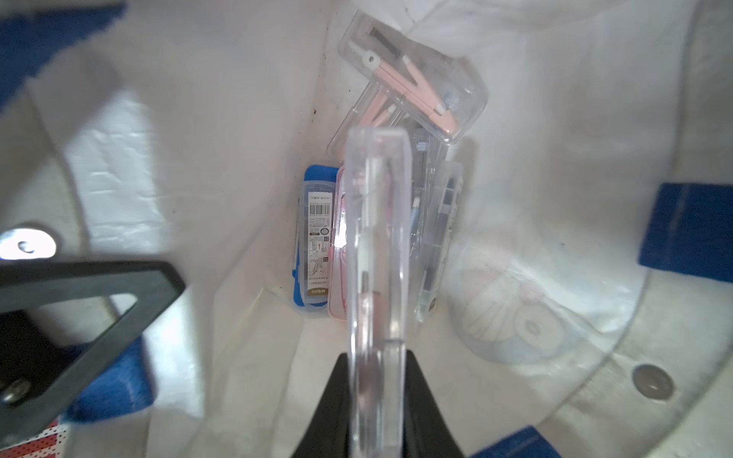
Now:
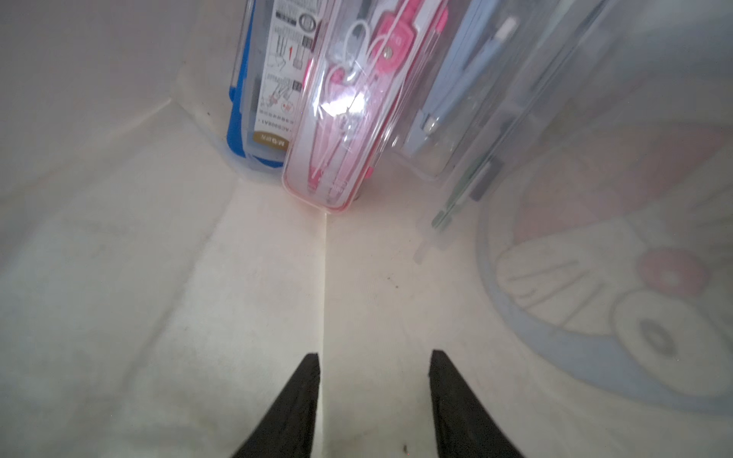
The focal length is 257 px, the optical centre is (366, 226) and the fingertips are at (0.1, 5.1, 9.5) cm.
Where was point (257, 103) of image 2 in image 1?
[307, 275]
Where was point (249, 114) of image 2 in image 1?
[304, 282]
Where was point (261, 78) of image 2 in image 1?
[307, 263]
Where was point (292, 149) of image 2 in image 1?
[330, 291]
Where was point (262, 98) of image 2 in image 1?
[309, 271]
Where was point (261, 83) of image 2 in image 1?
[307, 265]
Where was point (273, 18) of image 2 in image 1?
[309, 236]
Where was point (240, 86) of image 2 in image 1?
[297, 269]
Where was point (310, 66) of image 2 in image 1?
[331, 247]
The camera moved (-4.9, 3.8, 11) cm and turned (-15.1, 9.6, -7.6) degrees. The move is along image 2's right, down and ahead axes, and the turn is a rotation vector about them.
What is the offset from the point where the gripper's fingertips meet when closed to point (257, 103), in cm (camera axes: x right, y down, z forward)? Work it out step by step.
Same point in image 1: (307, 275)
Lens distortion: small, but non-square pixels can throw off triangulation
Depth by eye ≈ 15.3 cm
Right of the camera ≈ -6.5 cm
Down from the camera ≈ -6.8 cm
From the fingertips = (right, down, depth) − fingertips = (-6.5, -6.8, 15.3) − (0.1, 5.1, 9.5) = (-6.6, -11.9, 5.8) cm
Between the fingers? no
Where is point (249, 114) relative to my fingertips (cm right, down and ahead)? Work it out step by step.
Same point in image 1: (304, 282)
Lens distortion: small, but non-square pixels can throw off triangulation
Depth by eye ≈ 15.9 cm
Right of the camera ≈ -7.2 cm
Down from the camera ≈ -6.5 cm
From the fingertips = (right, down, depth) − fingertips = (-7.2, -6.5, 15.9) − (0.1, 5.1, 9.5) = (-7.3, -11.6, 6.4) cm
Between the fingers? no
